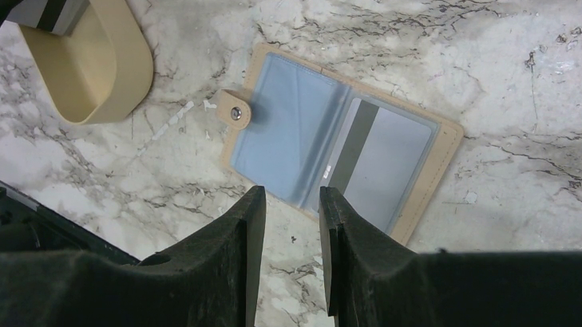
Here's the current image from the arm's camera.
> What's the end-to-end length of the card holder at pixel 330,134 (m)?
0.164
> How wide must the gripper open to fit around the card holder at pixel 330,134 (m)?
0.100
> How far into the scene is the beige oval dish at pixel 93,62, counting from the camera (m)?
0.345
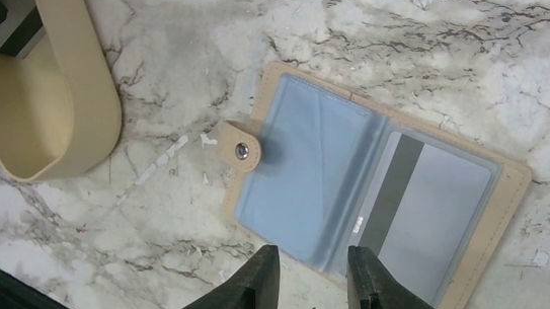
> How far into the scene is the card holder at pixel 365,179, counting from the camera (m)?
0.237
